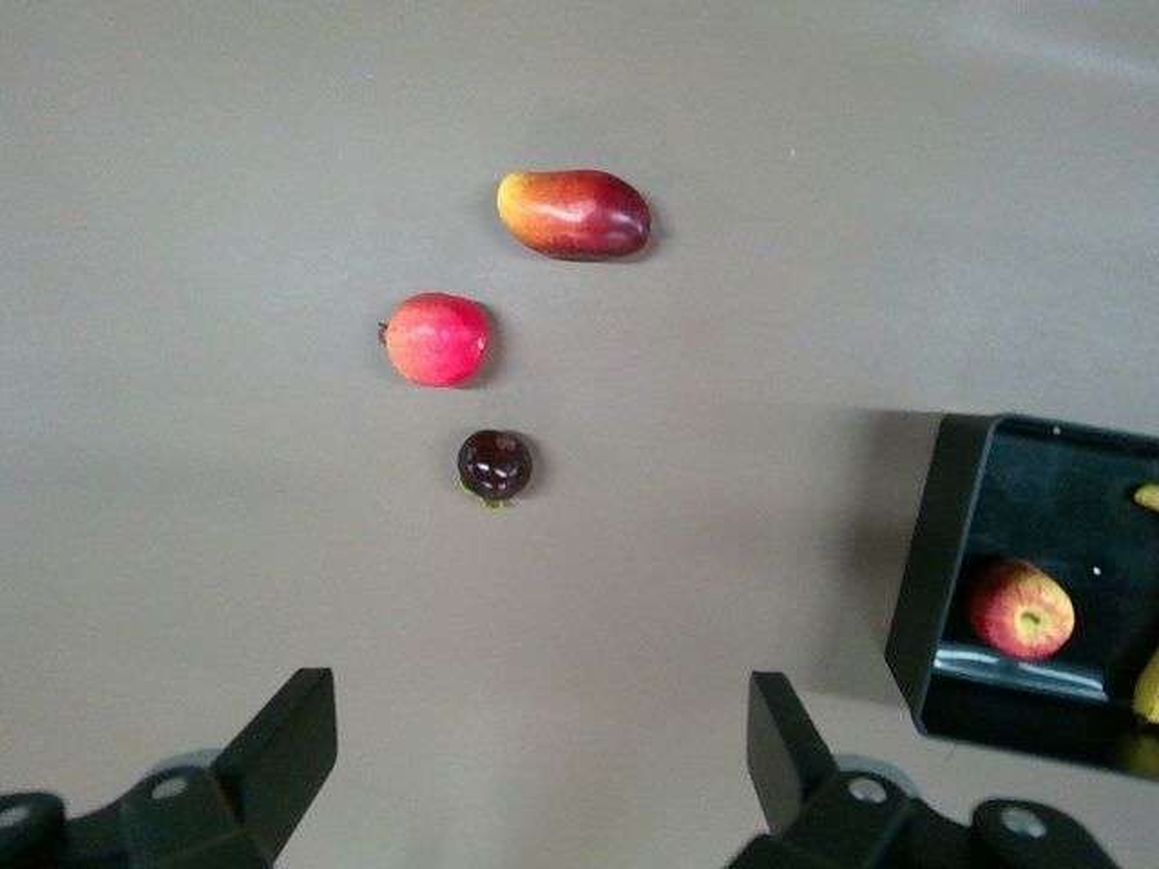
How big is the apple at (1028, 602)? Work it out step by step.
True size ≈ 6.8 cm
Opposite edges: (991, 645), (1050, 577)
Size in pixels = √((1050 - 991)² + (645 - 577)²) = 90 px
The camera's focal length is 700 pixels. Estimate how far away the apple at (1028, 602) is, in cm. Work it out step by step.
Distance = focal length · true size / size in pixels = 700 · 6.8 / 90 = 52.9 cm
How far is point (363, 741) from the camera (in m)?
0.665
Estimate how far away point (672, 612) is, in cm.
61.8
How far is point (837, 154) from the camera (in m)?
0.552
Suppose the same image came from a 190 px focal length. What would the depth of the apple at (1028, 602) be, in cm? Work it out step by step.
Distance = focal length · true size / size in pixels = 190 · 6.8 / 90 = 14.4 cm
